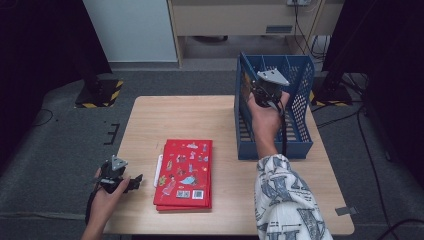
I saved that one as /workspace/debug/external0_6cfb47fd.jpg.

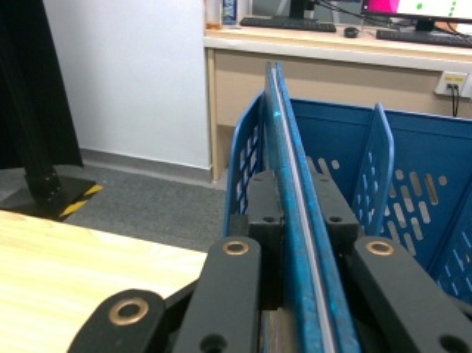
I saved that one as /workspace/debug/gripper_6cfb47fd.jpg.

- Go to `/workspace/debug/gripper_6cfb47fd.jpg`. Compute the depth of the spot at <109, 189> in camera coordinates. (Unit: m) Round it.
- 1.6 m.
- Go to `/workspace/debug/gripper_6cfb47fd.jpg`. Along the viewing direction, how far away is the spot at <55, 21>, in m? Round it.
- 1.5 m.
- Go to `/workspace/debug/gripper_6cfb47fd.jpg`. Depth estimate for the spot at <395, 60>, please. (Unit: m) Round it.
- 1.1 m.
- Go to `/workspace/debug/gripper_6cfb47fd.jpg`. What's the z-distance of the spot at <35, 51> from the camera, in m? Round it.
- 1.3 m.
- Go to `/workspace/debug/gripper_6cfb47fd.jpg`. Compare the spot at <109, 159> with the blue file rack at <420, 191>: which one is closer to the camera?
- The blue file rack at <420, 191>.
